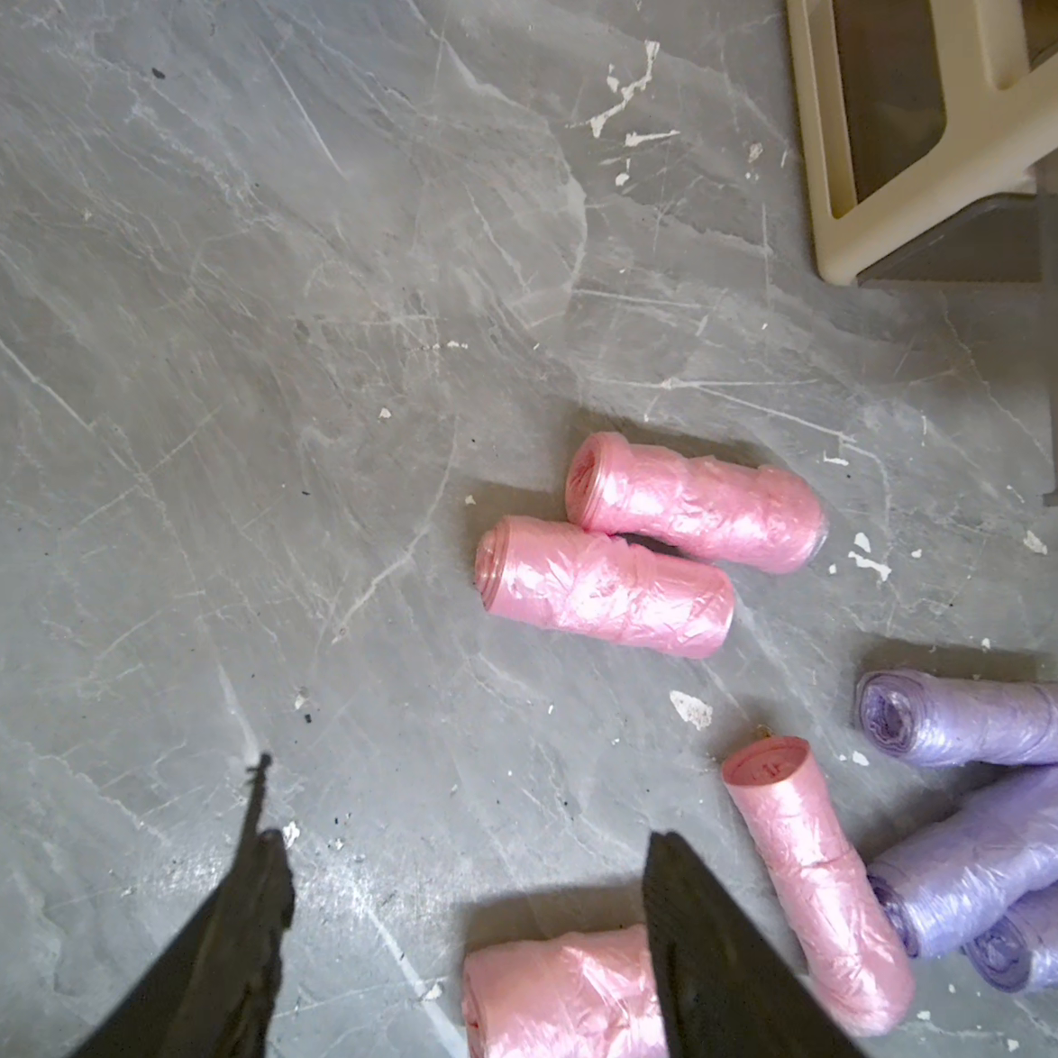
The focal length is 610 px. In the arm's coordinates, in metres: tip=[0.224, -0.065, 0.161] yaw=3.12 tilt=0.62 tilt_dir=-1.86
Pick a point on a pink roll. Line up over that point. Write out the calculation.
Pink roll: at (554, 576)
Going straight down, the gripper lands at: (389, 707)
Gap right in the image ~ 0.059 m
Gap up in the image ~ 0.049 m
Image right, in the arm's axes = (cos(yaw), sin(yaw)) = (cos(3.12), sin(3.12)) = (-1.000, 0.022)
Image up, in the arm's axes = (-sin(yaw), cos(yaw)) = (-0.022, -1.000)
Move = gap right * image right + gap up * image up = 0.059 * (-1.000, 0.022) + 0.049 * (-0.022, -1.000) = (-0.060, -0.048) m
Goal = tip + move = (0.224, -0.065) + (-0.060, -0.048) = (0.164, -0.113) m
Distance to move = sqrt((-0.060)**2 + (-0.048)**2) = 0.077 m
Lined up to begin with (within 0.02 m)? 0.077 >= 0.02, so no
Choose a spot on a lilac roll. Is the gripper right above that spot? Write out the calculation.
Lilac roll: at (1041, 824)
Going straight down, the gripper lands at: (389, 707)
Gap right in the image ~ 0.275 m
Gap up in the image ~ -0.049 m
Image right, in the arm's axes = (cos(yaw), sin(yaw)) = (cos(3.12), sin(3.12)) = (-1.000, 0.022)
Image up, in the arm's axes = (-sin(yaw), cos(yaw)) = (-0.022, -1.000)
Move = gap right * image right + gap up * image up = 0.275 * (-1.000, 0.022) + (-0.049) * (-0.022, -1.000) = (-0.274, 0.055) m
Goal = tip + move = (0.224, -0.065) + (-0.274, 0.055) = (-0.050, -0.010) m
Distance to move = sqrt((-0.274)**2 + 0.055**2) = 0.279 m
Lined up (within 0.02 m)? 0.279 >= 0.02, so no
